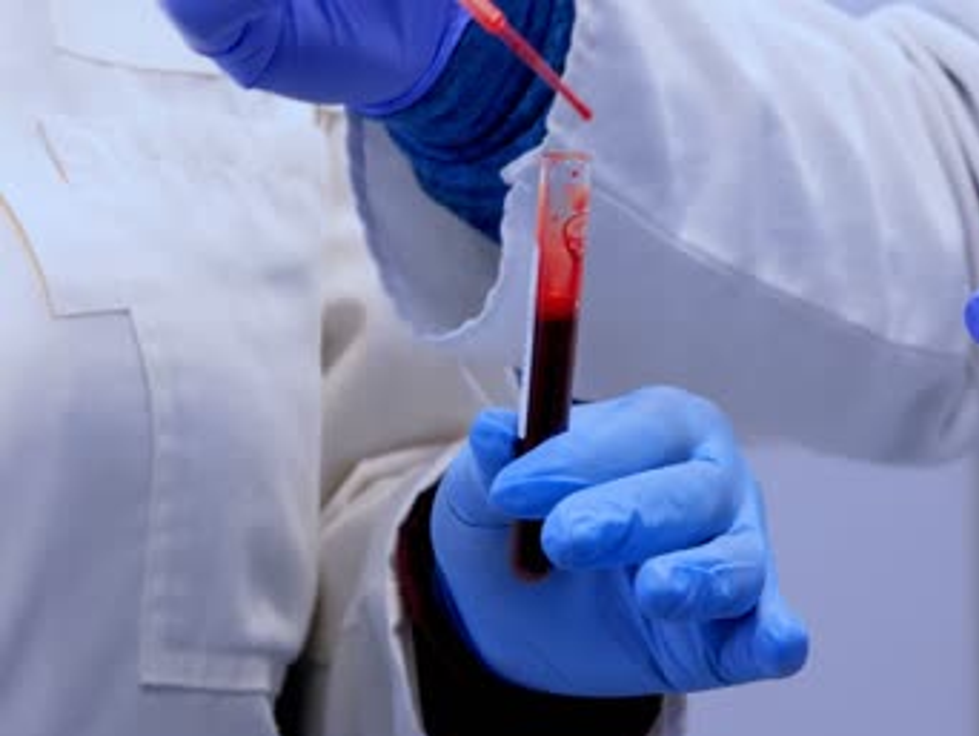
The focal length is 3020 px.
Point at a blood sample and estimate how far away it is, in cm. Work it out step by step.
Location: (553, 325)
Edge pixels: (528, 577), (568, 153)
Size in pixels = √((568 − 528)² + (577 − 153)²) = 426 px
True size ≈ 10.2 cm
Distance = focal length × true size ÷ size in pixels = 3020 × 10.2 ÷ 426 = 72.3 cm
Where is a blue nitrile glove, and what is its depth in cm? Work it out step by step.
Location: (616, 554)
Edge pixels: (436, 499), (802, 625)
Size in pixels = √((802 − 436)² + (625 − 499)²) = 387 px
True size ≈ 9.3 cm
Distance = focal length × true size ÷ size in pixels = 3020 × 9.3 ÷ 387 = 72.6 cm
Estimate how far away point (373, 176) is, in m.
0.864
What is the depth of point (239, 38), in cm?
77.1
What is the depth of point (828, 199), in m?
0.853
